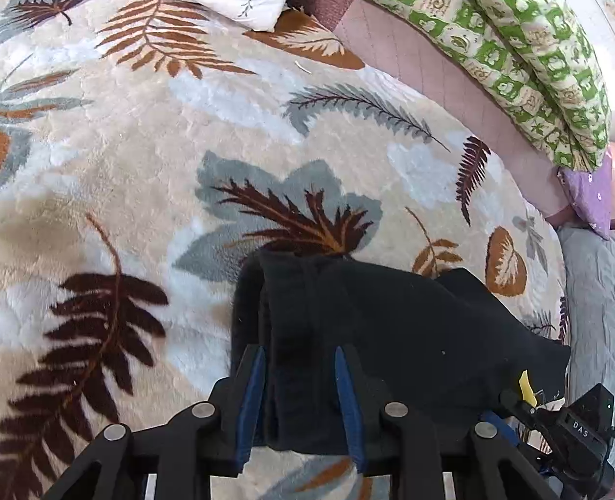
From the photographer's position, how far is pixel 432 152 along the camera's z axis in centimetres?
35.2

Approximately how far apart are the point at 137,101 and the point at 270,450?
25.3 cm

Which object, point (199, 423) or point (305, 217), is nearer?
point (199, 423)

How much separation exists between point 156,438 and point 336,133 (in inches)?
10.61

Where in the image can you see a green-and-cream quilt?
(509, 42)

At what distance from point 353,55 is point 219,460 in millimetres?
446

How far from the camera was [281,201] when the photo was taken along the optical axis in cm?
21.2

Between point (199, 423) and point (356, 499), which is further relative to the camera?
point (356, 499)

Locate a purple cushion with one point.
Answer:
[591, 194]

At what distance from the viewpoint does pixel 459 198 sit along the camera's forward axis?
344 mm

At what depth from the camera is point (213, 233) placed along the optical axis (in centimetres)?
17.8

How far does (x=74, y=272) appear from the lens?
4.88 inches

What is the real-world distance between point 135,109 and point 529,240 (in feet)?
2.02

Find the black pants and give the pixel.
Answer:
(387, 326)

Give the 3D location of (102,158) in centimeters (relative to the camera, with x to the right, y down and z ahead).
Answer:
(-12.9, -6.2, 15.2)

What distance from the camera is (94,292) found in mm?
128

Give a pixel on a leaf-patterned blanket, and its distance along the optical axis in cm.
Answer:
(118, 159), 15.8 cm

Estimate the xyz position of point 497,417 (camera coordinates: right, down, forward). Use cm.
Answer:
(20.0, 16.7, 22.9)

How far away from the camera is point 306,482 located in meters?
0.15

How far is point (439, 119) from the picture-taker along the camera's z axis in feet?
1.32

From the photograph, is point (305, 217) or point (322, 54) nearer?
point (305, 217)
